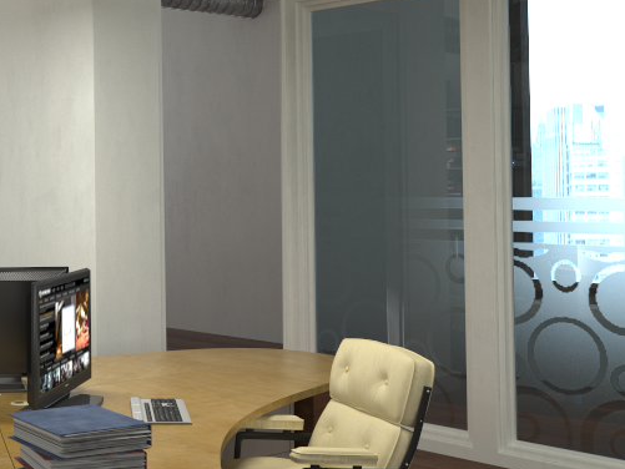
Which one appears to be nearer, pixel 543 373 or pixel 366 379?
pixel 366 379

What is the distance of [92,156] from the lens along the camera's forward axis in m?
6.58

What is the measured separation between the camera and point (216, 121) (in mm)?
12385

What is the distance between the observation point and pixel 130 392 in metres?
4.98

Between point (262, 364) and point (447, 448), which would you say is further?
point (447, 448)

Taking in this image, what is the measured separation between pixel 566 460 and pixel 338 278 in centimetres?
184

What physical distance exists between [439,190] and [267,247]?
16.0 ft

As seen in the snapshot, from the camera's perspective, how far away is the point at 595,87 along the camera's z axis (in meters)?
6.65

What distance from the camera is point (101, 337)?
666cm

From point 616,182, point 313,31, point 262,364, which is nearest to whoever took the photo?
point 262,364

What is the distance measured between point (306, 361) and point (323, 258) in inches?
76.7

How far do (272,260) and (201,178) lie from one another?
135cm

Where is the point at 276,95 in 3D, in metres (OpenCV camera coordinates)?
(-0.38, -1.46, 11.83)

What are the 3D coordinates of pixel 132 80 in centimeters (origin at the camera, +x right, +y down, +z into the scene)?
(-110, -95, 680)

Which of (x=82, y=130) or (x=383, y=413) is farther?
(x=82, y=130)

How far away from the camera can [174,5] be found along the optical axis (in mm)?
11002

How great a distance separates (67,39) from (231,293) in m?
5.98

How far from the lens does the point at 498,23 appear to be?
6930mm

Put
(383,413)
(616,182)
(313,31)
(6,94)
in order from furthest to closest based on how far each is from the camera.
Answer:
(313,31), (6,94), (616,182), (383,413)

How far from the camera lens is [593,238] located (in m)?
6.71

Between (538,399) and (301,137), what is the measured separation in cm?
230

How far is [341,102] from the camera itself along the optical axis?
774 centimetres

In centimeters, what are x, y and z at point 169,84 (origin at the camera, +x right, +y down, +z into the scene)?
(-164, -175, 1285)
